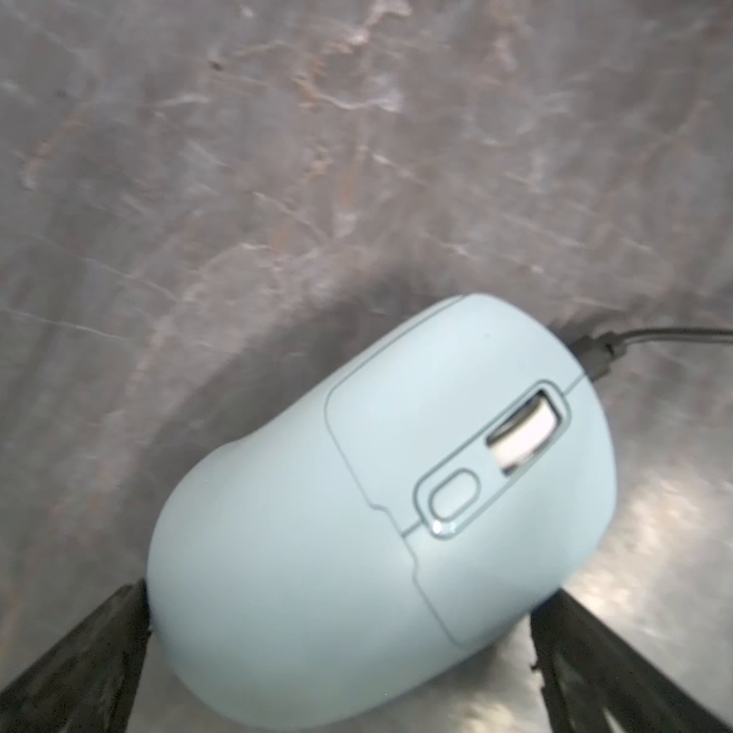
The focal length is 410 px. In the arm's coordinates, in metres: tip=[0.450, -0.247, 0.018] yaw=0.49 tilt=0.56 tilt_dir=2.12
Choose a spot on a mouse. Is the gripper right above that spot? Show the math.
Mouse: at (362, 540)
Going straight down, the gripper lands at: (337, 601)
Error right in the image ≈ 0.005 m
Error up in the image ≈ 0.021 m
Image right, in the arm's axes = (cos(yaw), sin(yaw)) = (cos(0.49), sin(0.49)) = (0.882, 0.471)
Image up, in the arm's axes = (-sin(yaw), cos(yaw)) = (-0.471, 0.882)
Move = error right × image right + error up × image up = 0.005 × (0.882, 0.471) + 0.021 × (-0.471, 0.882) = (-0.005, 0.021) m
New position = tip + move = (0.450, -0.247) + (-0.005, 0.021) = (0.445, -0.226) m
Length of the move = √((-0.005)² + 0.021²) = 0.022 m
Lined up (within 0.02 m)? 0.022 ≥ 0.02, so no
